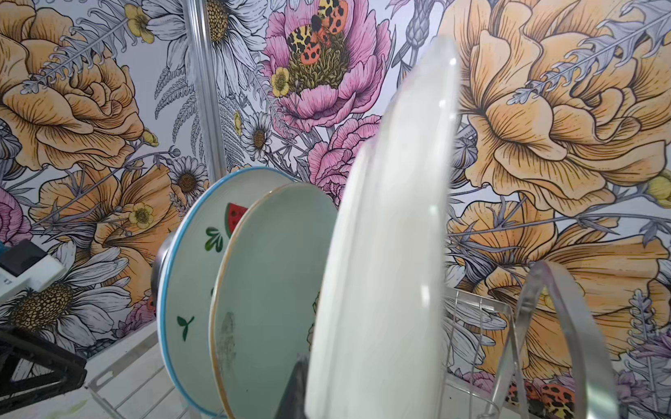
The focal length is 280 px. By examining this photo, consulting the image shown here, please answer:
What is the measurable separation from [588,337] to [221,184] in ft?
0.791

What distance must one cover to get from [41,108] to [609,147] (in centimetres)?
95.1

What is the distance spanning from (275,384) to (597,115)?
51.0cm

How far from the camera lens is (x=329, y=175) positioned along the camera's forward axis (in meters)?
0.658

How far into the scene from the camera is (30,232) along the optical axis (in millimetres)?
526

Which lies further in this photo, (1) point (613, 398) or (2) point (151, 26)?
(2) point (151, 26)

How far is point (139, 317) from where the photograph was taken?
73.3cm

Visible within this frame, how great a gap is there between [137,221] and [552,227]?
0.891m

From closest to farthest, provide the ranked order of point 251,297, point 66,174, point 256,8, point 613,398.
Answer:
1. point 613,398
2. point 251,297
3. point 66,174
4. point 256,8

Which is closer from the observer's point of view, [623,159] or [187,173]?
[623,159]

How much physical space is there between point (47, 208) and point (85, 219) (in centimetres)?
6.5

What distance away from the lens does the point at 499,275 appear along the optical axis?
510 millimetres

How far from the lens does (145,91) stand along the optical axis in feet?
2.158

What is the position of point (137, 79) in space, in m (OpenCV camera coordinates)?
(-0.463, -0.284, 0.639)

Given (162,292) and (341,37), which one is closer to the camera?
(162,292)

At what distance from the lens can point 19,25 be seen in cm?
47.7

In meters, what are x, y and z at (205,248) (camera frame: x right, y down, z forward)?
(-0.097, 0.028, 0.201)

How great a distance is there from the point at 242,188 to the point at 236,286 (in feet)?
0.269

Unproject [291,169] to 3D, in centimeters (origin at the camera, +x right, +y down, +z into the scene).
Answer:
(-11.5, -9.5, 71.3)

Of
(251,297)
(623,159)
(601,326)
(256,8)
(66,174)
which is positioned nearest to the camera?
(251,297)

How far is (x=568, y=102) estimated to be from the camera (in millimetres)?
406

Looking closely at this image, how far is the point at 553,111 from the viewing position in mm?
417

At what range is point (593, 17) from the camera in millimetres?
375
